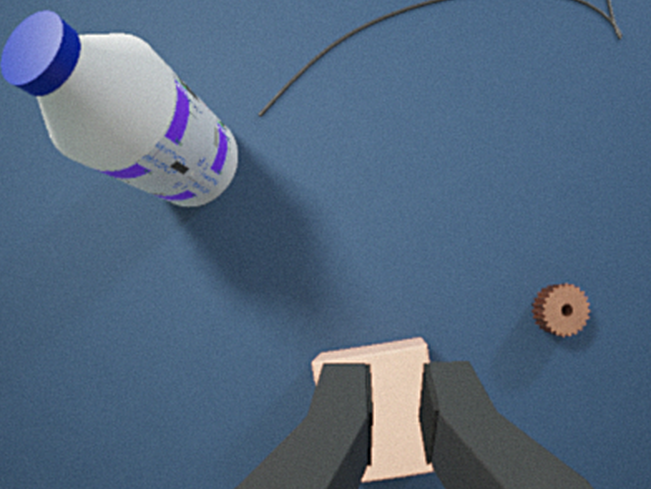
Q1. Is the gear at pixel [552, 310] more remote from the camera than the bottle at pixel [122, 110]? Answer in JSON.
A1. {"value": true}

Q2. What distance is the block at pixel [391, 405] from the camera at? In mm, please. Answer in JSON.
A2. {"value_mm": 244}

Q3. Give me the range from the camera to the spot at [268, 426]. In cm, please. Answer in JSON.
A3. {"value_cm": 29.2}

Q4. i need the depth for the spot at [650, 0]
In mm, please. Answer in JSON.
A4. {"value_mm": 287}

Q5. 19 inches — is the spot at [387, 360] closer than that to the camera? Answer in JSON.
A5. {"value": true}

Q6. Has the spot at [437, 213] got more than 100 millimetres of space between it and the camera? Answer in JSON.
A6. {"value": true}

